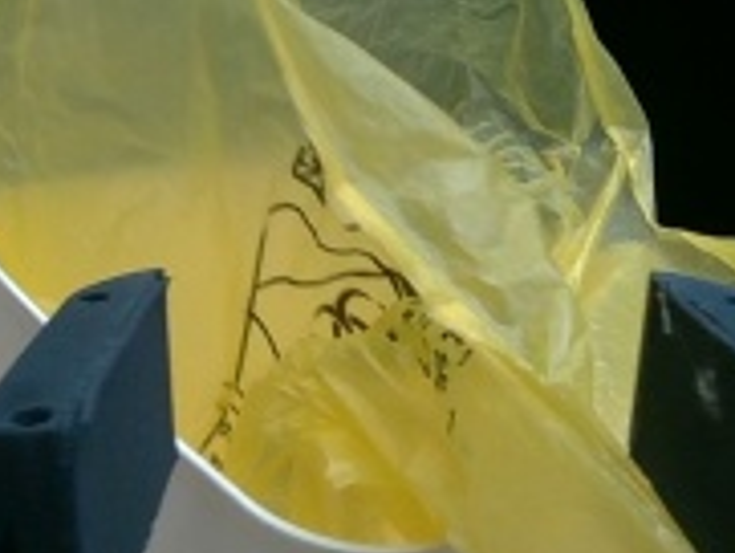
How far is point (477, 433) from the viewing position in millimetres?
119

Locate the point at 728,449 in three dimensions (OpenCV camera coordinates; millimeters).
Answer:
(34, 16, 84)

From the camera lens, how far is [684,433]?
0.303ft

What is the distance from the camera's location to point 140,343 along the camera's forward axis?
0.300ft

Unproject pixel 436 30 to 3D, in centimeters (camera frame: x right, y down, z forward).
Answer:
(1.5, -5.4, 19.5)

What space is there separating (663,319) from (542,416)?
0.058 ft

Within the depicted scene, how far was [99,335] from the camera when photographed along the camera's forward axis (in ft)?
0.284

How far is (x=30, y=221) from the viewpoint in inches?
8.59

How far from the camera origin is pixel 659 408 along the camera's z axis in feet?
0.319

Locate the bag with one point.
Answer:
[432, 270]

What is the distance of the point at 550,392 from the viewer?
108 millimetres

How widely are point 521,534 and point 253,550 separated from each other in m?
0.053

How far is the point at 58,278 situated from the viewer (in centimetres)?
21.8
